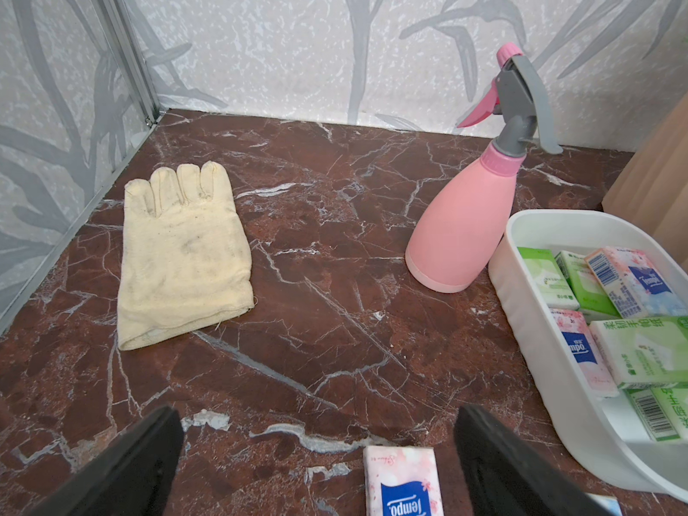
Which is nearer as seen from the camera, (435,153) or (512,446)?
(512,446)

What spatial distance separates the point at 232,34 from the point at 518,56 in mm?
438

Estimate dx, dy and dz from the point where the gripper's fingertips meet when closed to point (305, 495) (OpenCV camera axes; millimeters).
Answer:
(-22, 120, 126)

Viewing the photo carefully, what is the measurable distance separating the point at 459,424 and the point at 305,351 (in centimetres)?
20.4

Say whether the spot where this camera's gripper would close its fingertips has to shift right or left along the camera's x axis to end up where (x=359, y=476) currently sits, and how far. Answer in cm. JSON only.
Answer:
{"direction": "right", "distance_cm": 2.0}

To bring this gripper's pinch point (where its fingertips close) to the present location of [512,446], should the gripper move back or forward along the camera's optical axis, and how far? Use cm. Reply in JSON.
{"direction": "back", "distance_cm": 1.9}

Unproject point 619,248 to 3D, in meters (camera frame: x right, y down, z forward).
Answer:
(0.287, -0.010, 0.332)

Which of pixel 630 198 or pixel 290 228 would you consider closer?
pixel 290 228

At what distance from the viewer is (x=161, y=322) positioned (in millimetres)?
269

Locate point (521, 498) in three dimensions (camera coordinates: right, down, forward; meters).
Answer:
(0.040, 0.051, 0.070)

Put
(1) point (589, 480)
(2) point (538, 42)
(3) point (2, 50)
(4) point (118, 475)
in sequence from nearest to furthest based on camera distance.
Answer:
(4) point (118, 475)
(1) point (589, 480)
(3) point (2, 50)
(2) point (538, 42)

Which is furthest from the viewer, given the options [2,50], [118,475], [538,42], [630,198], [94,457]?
[538,42]

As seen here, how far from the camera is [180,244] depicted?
0.326m

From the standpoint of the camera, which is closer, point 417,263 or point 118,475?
point 118,475

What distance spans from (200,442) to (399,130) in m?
0.522

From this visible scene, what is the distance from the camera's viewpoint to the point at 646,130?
0.590 meters

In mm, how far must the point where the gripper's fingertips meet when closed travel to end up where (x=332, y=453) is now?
176

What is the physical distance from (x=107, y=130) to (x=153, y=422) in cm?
55.4

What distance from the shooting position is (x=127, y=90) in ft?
1.574

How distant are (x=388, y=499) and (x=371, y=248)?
23.6 cm

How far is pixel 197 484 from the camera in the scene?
214 mm

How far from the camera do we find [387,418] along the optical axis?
26.1cm

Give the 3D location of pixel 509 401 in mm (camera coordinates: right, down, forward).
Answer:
(151, 125, 285)

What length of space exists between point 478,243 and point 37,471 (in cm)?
40.7

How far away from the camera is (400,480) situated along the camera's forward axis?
211 mm

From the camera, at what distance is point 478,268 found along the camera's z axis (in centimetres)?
32.0

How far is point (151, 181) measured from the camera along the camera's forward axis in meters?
0.379
